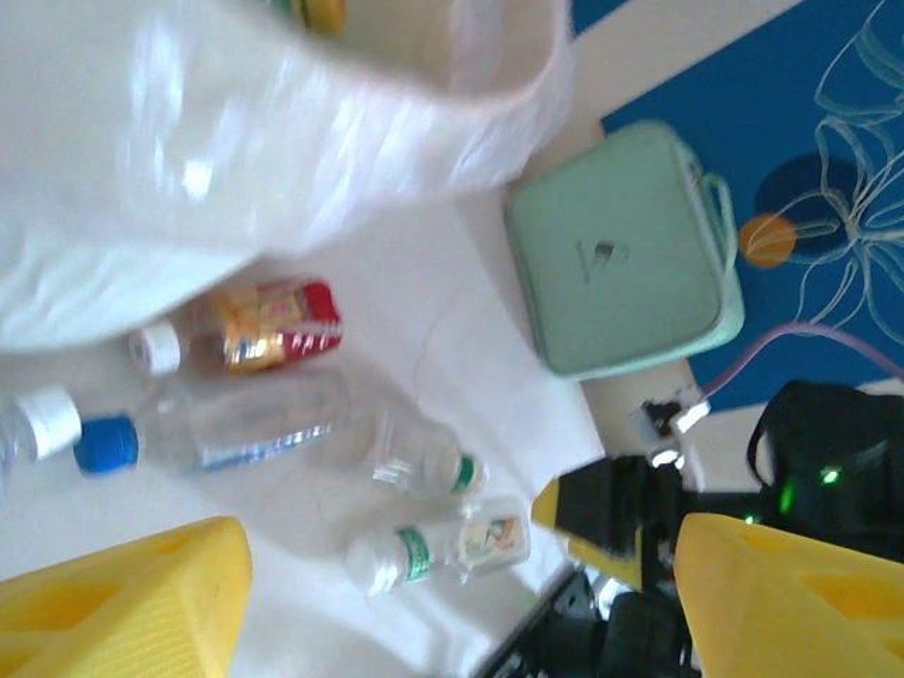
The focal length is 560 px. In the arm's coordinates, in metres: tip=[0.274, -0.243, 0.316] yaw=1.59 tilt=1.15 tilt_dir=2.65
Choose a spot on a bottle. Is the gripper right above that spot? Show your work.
Bottle: at (212, 424)
Going straight down, the gripper lands at: (23, 598)
Error right in the image ≈ 0.055 m
Error up in the image ≈ 0.092 m
Image right, in the arm's axes = (cos(yaw), sin(yaw)) = (cos(1.59), sin(1.59)) = (-0.019, 1.000)
Image up, in the arm's axes = (-sin(yaw), cos(yaw)) = (-1.000, -0.019)
Move = error right × image right + error up × image up = 0.055 × (-0.019, 1.000) + 0.092 × (-1.000, -0.019) = (-0.093, 0.053) m
Target = tip + move = (0.274, -0.243) + (-0.093, 0.053) = (0.181, -0.190) m
Length of the move = √((-0.093)² + 0.053²) = 0.107 m
Lined up (within 0.02 m)? 0.107 ≥ 0.02, so no
